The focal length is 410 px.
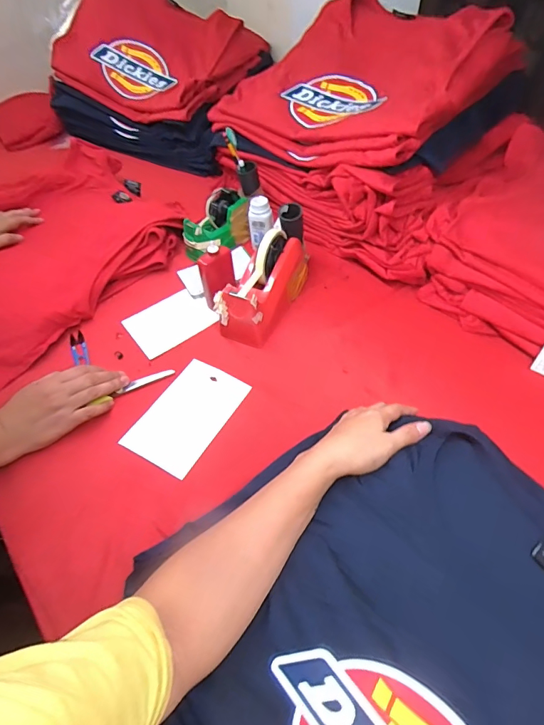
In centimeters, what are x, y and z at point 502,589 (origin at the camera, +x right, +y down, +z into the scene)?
(18.6, 18.3, 32.7)

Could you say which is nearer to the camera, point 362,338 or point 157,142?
point 362,338

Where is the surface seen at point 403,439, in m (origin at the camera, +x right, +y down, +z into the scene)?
(0.137, 0.081, 0.424)

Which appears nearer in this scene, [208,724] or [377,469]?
[208,724]

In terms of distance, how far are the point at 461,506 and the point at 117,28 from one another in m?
1.347

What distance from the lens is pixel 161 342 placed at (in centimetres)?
64.5

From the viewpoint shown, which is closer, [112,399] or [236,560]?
[236,560]

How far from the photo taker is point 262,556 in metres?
0.355

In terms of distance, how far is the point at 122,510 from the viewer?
1.603ft

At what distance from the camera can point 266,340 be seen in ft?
2.119

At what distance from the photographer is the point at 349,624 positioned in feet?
1.111

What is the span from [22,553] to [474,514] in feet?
1.577

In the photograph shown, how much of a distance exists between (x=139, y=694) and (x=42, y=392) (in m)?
0.391

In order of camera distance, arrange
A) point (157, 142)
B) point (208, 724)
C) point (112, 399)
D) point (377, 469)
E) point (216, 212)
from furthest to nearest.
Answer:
point (157, 142)
point (216, 212)
point (112, 399)
point (377, 469)
point (208, 724)

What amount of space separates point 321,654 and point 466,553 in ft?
0.485

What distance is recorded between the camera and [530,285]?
1.869 feet

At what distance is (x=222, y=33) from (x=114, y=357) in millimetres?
967

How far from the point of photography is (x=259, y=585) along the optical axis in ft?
1.152

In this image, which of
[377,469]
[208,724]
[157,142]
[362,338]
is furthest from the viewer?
[157,142]

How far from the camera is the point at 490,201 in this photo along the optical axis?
2.005 ft

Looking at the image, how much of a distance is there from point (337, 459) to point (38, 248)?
2.247 ft

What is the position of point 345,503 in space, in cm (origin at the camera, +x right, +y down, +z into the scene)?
(7.2, 13.8, 39.6)

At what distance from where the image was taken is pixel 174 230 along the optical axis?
78.1cm
